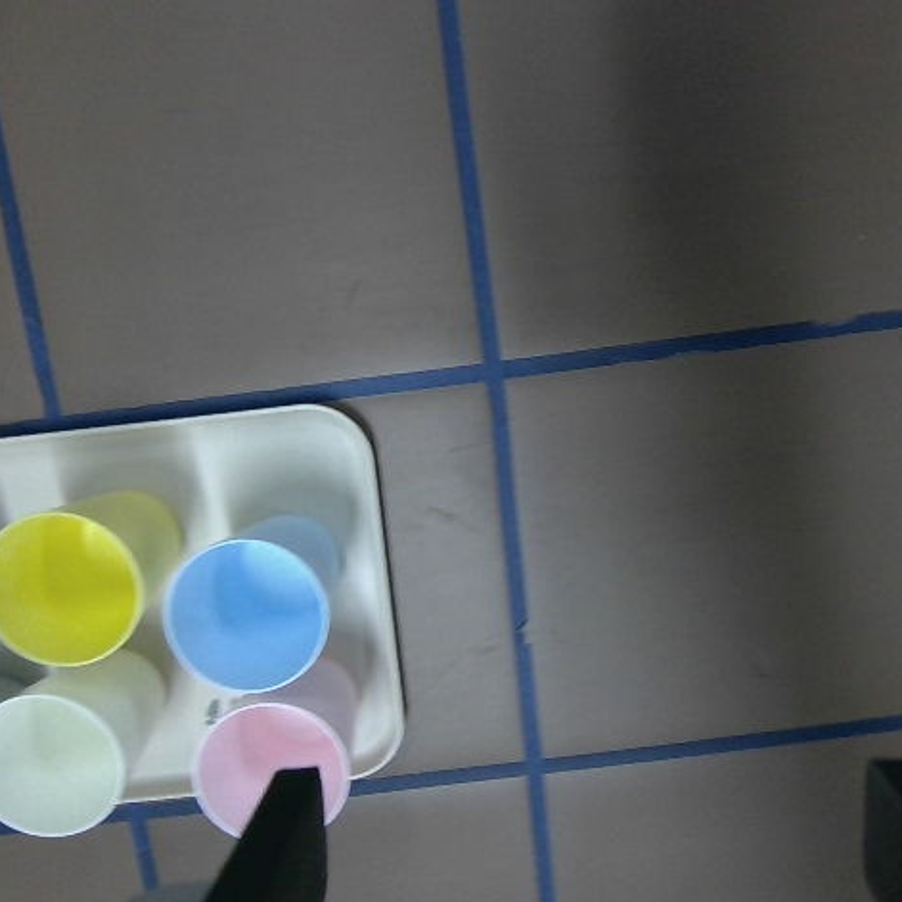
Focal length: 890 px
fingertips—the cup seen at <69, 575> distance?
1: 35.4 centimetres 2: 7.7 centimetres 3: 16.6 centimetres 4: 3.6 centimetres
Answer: 1
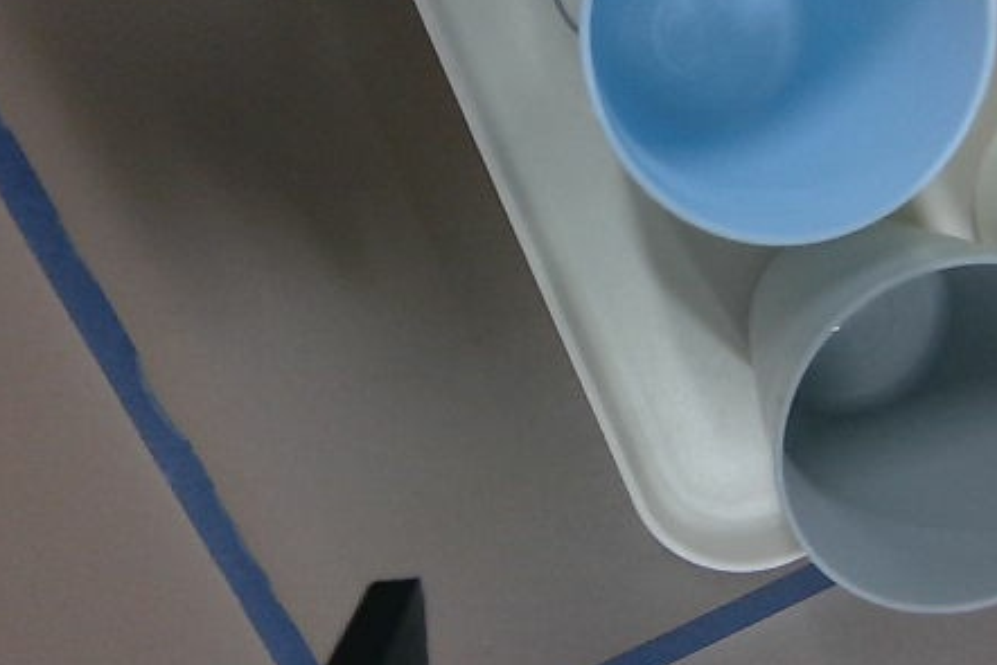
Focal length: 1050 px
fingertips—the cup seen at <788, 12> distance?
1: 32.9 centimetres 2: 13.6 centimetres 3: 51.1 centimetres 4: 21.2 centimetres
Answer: 2
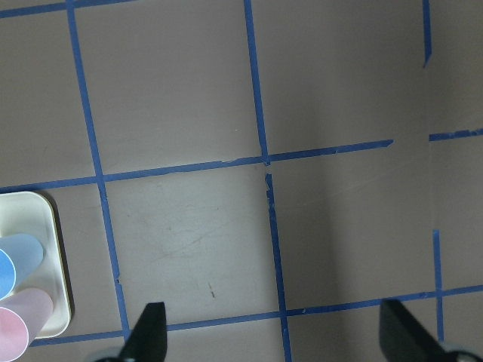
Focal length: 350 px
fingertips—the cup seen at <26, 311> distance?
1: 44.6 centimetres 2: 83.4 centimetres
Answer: 1
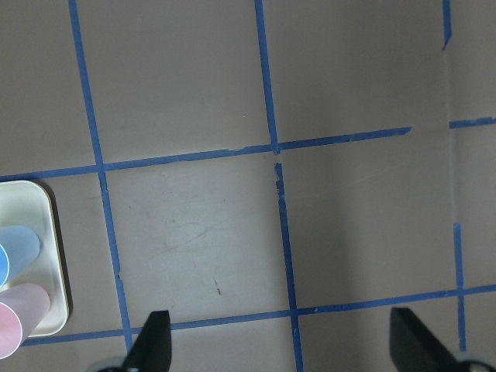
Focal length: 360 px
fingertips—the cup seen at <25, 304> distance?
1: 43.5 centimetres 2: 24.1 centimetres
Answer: 1
